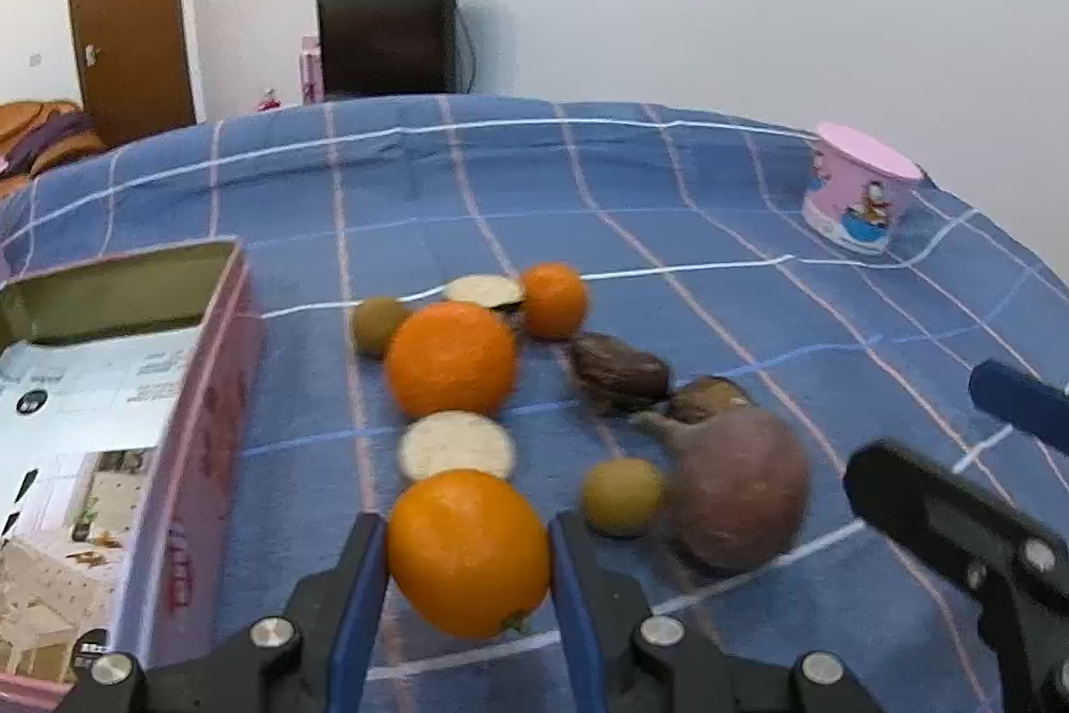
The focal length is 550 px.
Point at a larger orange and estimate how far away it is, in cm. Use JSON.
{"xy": [470, 559], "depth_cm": 10.4}
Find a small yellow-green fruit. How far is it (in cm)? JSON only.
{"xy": [623, 490], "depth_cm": 15.3}
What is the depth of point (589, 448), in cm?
19.4
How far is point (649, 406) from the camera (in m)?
0.198
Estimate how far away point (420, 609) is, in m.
0.109
